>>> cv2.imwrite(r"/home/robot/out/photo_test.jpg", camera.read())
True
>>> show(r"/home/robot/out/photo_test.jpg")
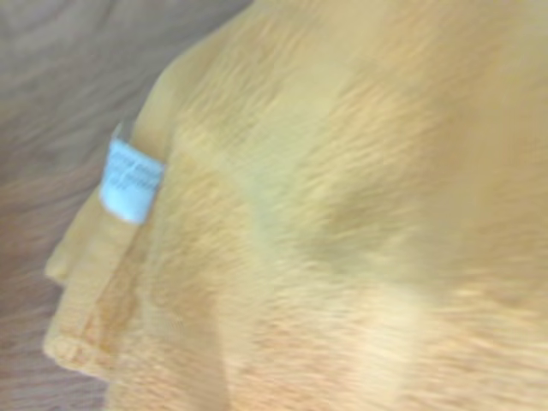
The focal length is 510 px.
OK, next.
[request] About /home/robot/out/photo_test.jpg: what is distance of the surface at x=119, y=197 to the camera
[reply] The camera depth at the surface at x=119, y=197 is 17.2 cm.
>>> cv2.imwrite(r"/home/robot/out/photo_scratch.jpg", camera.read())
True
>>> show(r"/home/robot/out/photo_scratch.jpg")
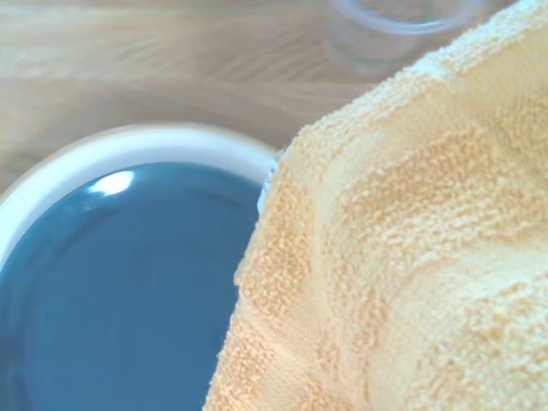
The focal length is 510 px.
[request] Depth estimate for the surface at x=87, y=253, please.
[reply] The distance from the camera to the surface at x=87, y=253 is 32.0 cm.
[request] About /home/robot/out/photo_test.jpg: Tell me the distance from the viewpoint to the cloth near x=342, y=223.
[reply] The cloth near x=342, y=223 has a depth from the camera of 14.0 cm.
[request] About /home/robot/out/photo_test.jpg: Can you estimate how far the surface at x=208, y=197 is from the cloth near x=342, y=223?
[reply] Measured in 3D, the distance from the cloth near x=342, y=223 to the surface at x=208, y=197 is 4.2 cm.
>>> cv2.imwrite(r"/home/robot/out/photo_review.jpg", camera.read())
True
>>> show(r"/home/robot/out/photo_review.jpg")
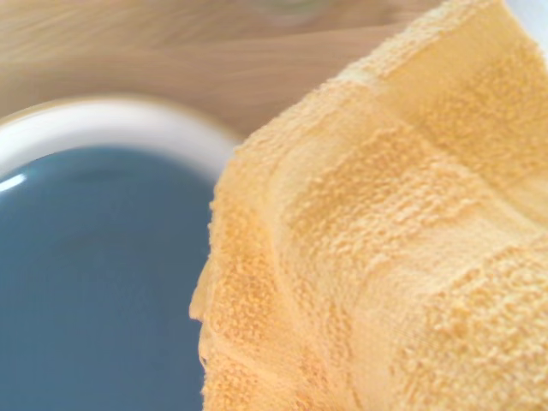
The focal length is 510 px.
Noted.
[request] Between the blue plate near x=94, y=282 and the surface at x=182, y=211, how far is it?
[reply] The vector from the surface at x=182, y=211 to the blue plate near x=94, y=282 has a length of 6.6 cm.
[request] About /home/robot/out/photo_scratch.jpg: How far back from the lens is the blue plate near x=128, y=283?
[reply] Looking through the camera, the blue plate near x=128, y=283 is about 32.0 cm away.
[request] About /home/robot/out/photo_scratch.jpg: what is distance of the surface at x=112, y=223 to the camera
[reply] Relative to the camera, the surface at x=112, y=223 sits at a depth of 32.4 cm.
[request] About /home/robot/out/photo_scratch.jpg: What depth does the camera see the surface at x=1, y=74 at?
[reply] The z-distance from the camera to the surface at x=1, y=74 is 33.5 cm.
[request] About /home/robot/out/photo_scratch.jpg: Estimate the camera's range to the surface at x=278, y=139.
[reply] Measured from the camera, the surface at x=278, y=139 is 34.2 cm away.
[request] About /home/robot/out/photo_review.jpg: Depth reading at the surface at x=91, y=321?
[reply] The z-distance from the camera to the surface at x=91, y=321 is 30.5 cm.
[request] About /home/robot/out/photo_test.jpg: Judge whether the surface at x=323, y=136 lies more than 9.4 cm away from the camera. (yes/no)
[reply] yes
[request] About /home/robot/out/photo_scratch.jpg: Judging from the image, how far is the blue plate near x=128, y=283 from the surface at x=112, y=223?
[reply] Straight-line distance, the blue plate near x=128, y=283 to the surface at x=112, y=223: 3.9 cm.
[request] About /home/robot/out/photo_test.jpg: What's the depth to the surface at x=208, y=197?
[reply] From where the picture was taken, the surface at x=208, y=197 is about 15.5 cm away.
